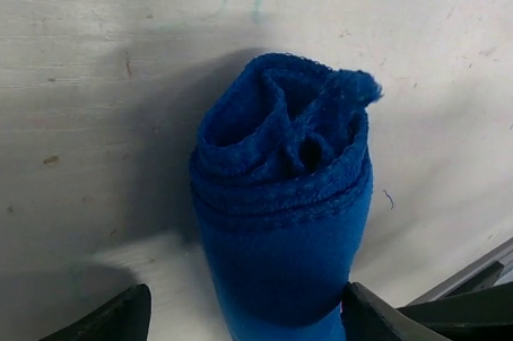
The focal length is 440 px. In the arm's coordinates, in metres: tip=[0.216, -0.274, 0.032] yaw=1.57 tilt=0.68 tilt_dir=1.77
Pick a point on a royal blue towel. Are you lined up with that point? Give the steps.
Royal blue towel: at (280, 169)
Where the gripper would land if lowered vertically: (207, 247)
Error right in the image ≈ 0.003 m
Error up in the image ≈ 0.053 m
Image right, in the arm's axes = (cos(yaw), sin(yaw)) = (cos(1.57), sin(1.57)) = (0.001, 1.000)
Image up, in the arm's axes = (-sin(yaw), cos(yaw)) = (-1.000, 0.001)
Move = error right · image right + error up · image up = 0.003 · (0.001, 1.000) + 0.053 · (-1.000, 0.001) = (-0.053, 0.003) m
New position = tip + move = (0.216, -0.274) + (-0.053, 0.003) = (0.163, -0.271) m
Length of the move = √((-0.053)² + 0.003²) = 0.053 m
Lined up (within 0.02 m)? 0.053 ≥ 0.02, so no
